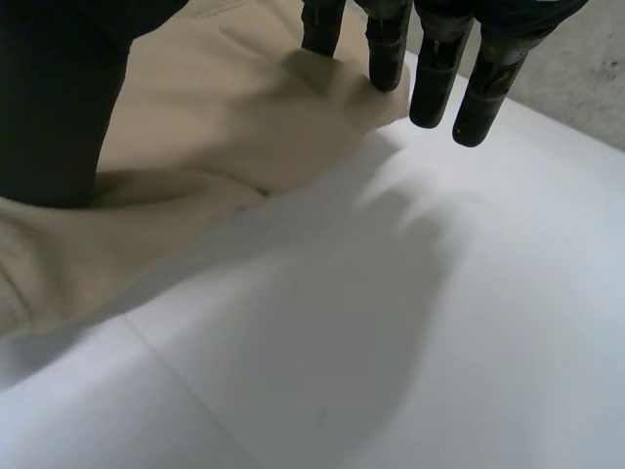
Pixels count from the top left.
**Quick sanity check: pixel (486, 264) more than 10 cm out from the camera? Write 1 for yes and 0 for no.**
1

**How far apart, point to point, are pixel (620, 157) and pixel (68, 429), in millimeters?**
Approximately 574 mm.

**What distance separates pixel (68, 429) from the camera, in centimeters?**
Roughly 18.1 cm from the viewpoint.

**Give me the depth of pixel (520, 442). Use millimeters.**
Depth: 219 mm.

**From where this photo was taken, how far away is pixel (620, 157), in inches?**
The camera is 17.5 in from pixel (620, 157).

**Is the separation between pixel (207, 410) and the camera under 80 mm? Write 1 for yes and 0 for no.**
0

